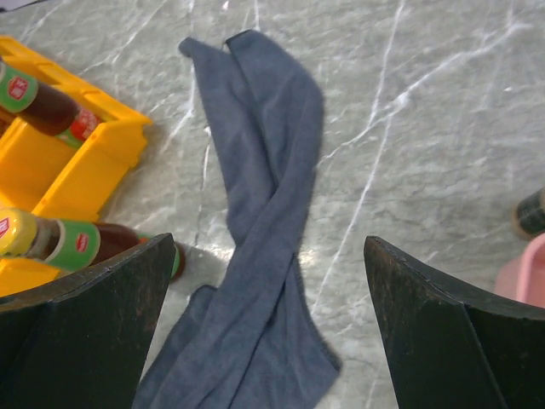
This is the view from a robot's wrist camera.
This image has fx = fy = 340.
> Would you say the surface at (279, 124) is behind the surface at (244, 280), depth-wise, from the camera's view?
yes
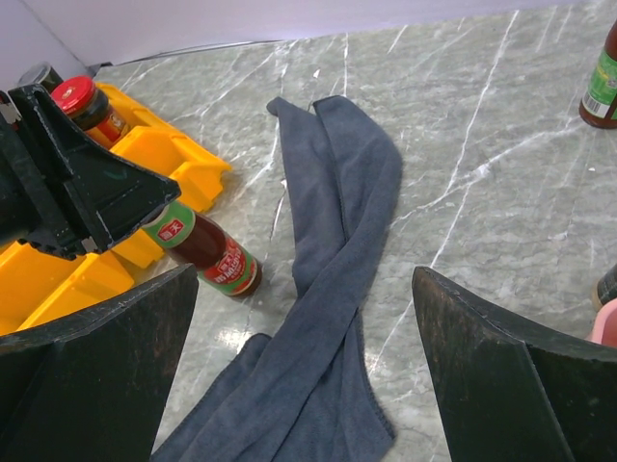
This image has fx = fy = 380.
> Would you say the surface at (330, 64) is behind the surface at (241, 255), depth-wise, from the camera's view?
yes
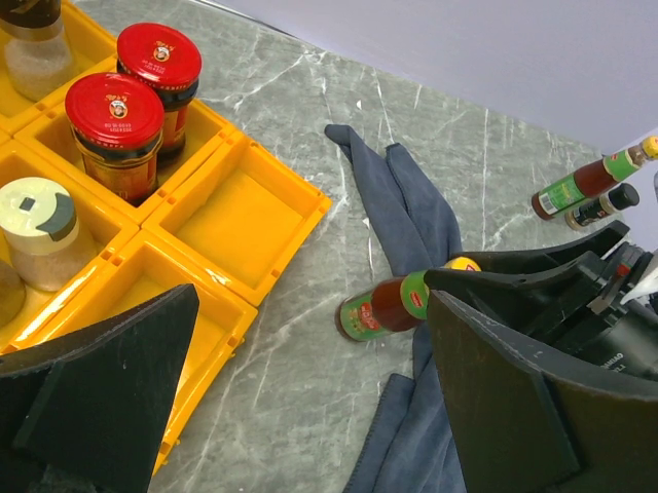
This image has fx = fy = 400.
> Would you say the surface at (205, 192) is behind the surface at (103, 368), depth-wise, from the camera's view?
yes
